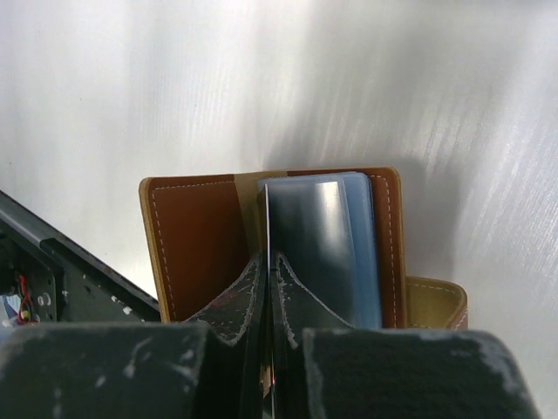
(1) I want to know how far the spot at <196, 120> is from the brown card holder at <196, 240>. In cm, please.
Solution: The real-world distance between the spot at <196, 120> and the brown card holder at <196, 240> is approximately 9.5 cm.
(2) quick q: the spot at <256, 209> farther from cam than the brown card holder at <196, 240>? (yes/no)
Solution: yes
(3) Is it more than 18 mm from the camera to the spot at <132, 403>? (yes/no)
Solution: yes
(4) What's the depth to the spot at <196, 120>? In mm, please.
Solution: The spot at <196, 120> is at a depth of 195 mm.
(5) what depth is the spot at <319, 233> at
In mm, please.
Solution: The distance from the camera to the spot at <319, 233> is 126 mm.
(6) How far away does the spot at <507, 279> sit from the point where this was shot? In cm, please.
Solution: The distance between the lens and the spot at <507, 279> is 12.5 cm.
